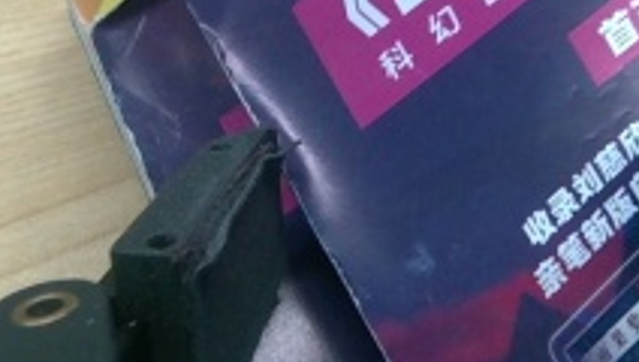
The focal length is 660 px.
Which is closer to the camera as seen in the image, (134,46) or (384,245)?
(384,245)

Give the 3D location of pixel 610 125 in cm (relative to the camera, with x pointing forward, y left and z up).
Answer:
(8.7, -4.1, 0.8)

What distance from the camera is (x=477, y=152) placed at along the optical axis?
0.09 m

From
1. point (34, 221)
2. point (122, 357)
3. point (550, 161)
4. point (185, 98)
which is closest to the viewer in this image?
point (122, 357)

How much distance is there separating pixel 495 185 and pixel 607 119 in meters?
0.02

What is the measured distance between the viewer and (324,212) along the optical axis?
3.62 inches

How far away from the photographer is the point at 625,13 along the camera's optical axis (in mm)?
86

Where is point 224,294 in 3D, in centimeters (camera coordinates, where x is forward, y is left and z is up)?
(7.5, 1.0, -1.2)

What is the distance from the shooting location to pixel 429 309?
89 millimetres

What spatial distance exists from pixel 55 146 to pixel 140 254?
100 mm

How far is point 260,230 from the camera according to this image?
86 millimetres

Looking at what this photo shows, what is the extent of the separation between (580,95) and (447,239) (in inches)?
1.08

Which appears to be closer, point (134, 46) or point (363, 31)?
point (363, 31)

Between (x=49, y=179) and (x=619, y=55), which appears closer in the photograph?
(x=619, y=55)

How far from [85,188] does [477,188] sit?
96 millimetres

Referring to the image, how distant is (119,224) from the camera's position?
0.486ft

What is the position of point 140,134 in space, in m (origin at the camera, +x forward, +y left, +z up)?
(0.120, 0.031, 0.008)

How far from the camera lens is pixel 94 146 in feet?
0.52

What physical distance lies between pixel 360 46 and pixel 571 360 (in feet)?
0.20

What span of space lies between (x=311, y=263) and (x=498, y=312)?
2.9 cm

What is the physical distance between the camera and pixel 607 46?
0.09m

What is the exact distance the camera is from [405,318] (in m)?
0.09

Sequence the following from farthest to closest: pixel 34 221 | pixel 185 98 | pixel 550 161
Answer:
pixel 34 221
pixel 185 98
pixel 550 161
